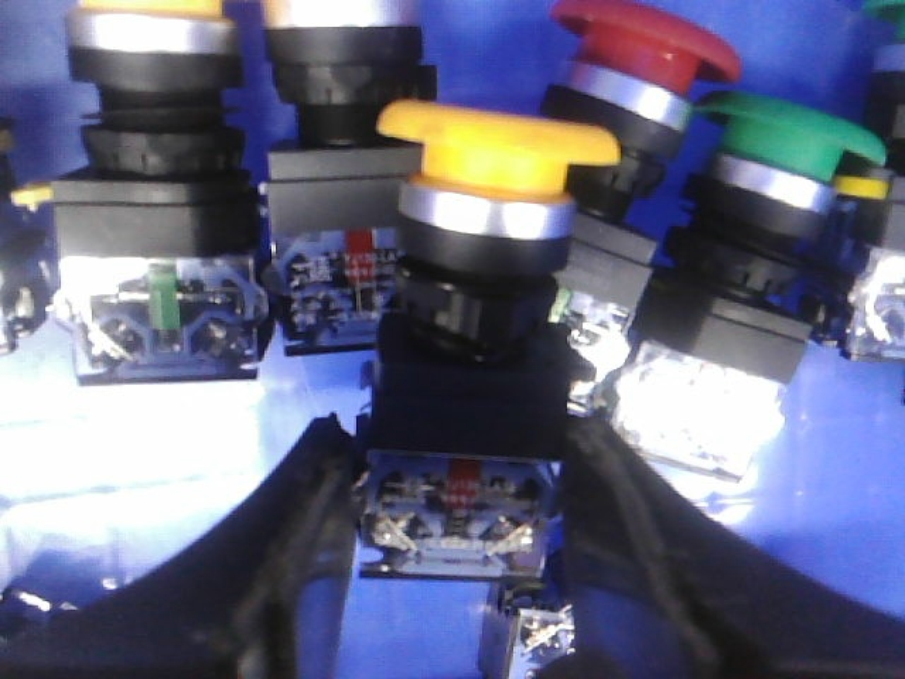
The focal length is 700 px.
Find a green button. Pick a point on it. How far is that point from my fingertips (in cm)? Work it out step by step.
Where the fingertips would meet: pixel (450, 509), depth ≈ 11.6 cm
Green button: pixel (792, 135), depth ≈ 13.7 cm
Forward = object depth − fingertip depth = 13.7 − 11.6 = 2.1 cm
Right of the fingertips ≈ 6.6 cm
Down from the fingertips ≈ -6.7 cm
Total distance = √(forward² + right² + down²) = √(2.1² + 6.6² + (-6.7)²) = 9.6 cm
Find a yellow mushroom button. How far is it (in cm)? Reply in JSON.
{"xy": [495, 142], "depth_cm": 9.4}
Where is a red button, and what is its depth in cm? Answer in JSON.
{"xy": [644, 40], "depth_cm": 12.9}
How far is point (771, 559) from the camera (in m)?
0.07
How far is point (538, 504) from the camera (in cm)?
11.6
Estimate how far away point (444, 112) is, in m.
0.10
